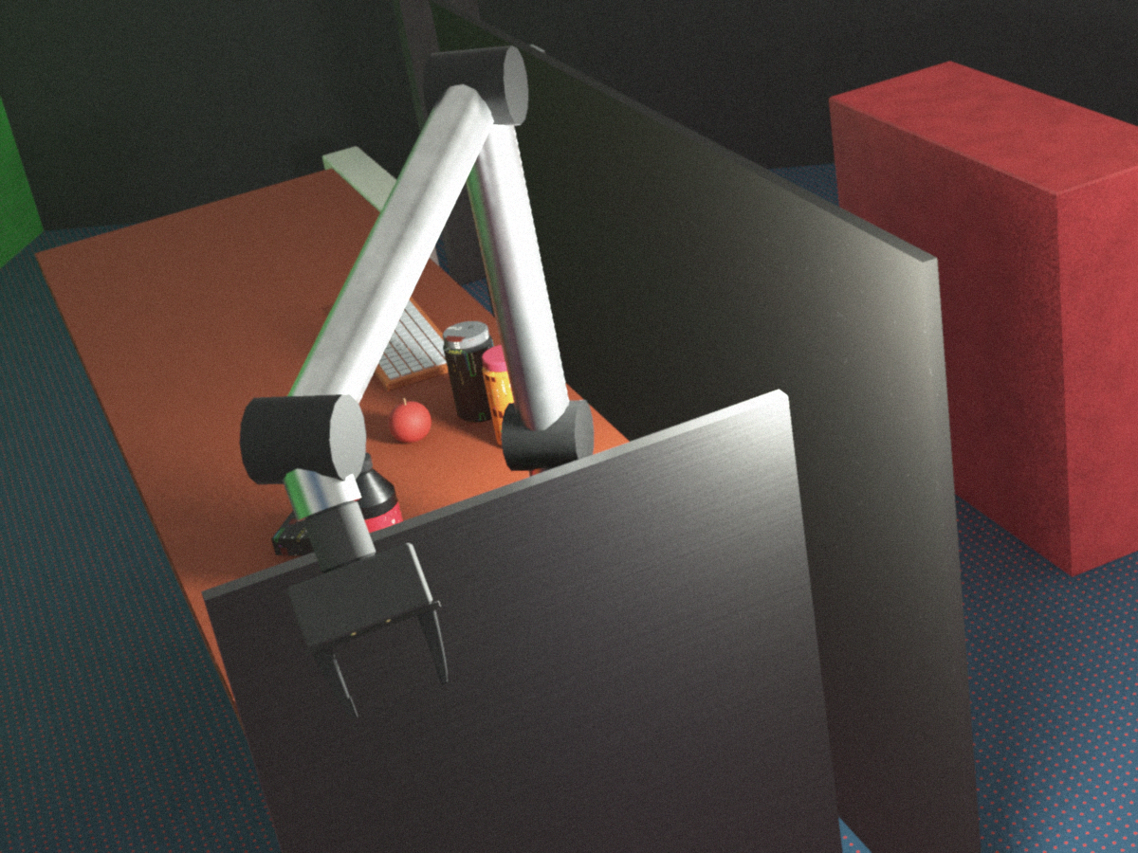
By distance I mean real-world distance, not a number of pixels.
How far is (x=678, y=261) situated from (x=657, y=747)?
41.22 inches

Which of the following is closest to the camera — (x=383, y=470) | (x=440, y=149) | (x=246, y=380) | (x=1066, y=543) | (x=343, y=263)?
(x=440, y=149)

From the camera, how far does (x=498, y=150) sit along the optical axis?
191.5 cm

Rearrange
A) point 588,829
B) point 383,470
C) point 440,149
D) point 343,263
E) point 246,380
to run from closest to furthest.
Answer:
point 440,149 < point 588,829 < point 383,470 < point 246,380 < point 343,263

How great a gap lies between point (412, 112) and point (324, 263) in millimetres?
2801

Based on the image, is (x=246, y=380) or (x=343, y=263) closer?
(x=246, y=380)

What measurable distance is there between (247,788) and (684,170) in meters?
1.467

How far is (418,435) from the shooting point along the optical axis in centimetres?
255.5

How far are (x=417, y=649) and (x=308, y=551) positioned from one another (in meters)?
0.497

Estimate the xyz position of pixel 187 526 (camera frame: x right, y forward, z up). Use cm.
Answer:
(-52.9, 246.5, -13.9)

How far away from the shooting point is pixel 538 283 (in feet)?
6.576

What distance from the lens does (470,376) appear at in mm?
2560

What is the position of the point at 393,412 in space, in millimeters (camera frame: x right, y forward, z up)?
(-253, 2558, 20)

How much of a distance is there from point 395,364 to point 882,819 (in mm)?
1058

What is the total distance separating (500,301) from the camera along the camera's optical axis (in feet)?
6.593

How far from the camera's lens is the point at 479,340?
2.545 metres

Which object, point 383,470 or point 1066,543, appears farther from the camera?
point 1066,543

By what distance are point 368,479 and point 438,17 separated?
1.775 metres

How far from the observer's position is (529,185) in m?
3.492

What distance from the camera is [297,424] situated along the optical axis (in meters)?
1.627

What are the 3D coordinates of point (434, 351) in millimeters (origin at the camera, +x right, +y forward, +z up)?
(-212, 2809, 119)

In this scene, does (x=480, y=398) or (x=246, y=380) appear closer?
(x=480, y=398)

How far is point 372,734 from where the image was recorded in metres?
1.894
